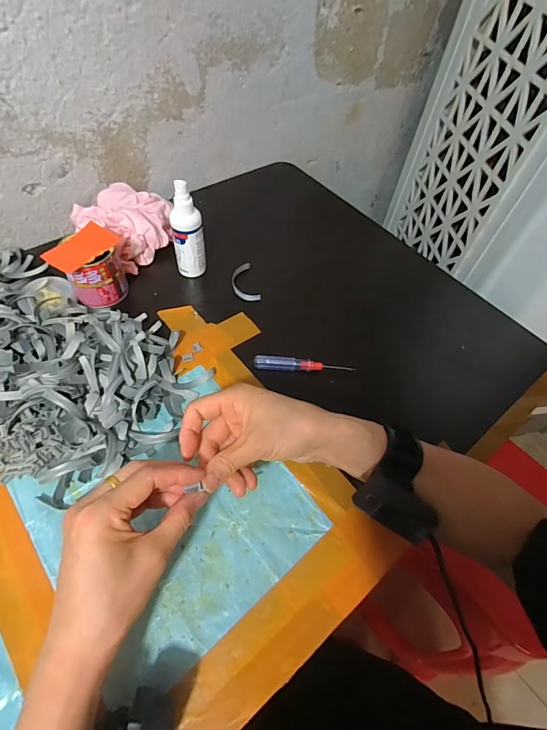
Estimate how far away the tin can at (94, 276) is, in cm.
46.4
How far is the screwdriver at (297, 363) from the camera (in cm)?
44.8
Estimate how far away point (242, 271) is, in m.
0.52
